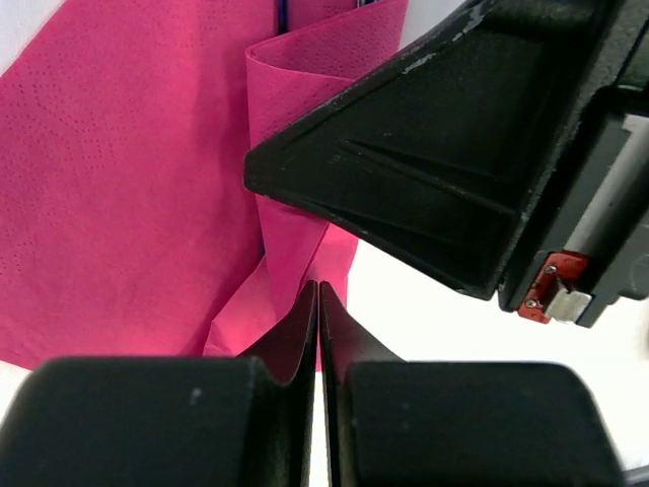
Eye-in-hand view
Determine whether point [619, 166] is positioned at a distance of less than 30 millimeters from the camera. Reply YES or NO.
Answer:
NO
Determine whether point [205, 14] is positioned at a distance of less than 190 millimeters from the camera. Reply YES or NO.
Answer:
YES
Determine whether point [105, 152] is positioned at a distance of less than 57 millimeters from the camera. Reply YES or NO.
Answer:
NO
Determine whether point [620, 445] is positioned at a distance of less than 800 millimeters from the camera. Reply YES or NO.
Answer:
YES
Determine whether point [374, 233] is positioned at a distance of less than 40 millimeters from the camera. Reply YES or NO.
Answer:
NO
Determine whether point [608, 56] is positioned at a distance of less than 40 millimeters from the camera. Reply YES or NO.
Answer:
NO
